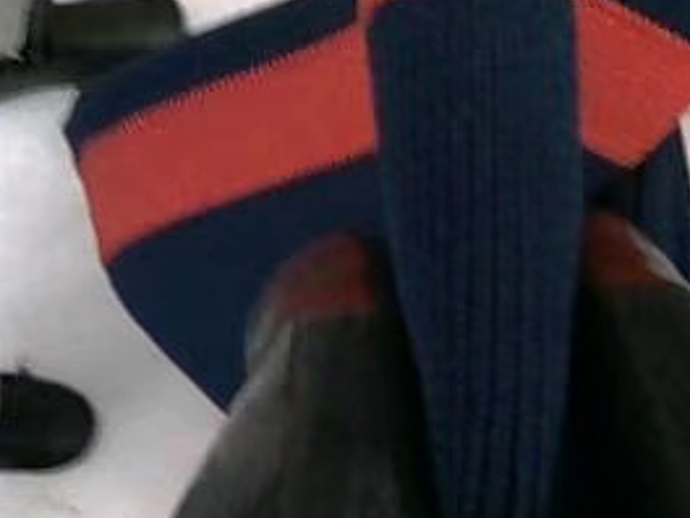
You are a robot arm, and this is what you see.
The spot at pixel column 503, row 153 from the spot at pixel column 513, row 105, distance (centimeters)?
0.3
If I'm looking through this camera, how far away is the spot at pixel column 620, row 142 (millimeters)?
98
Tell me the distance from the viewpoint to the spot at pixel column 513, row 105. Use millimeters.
64
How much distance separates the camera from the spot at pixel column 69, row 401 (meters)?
0.729
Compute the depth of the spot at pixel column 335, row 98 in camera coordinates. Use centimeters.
10.4
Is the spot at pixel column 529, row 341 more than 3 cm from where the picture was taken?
Yes
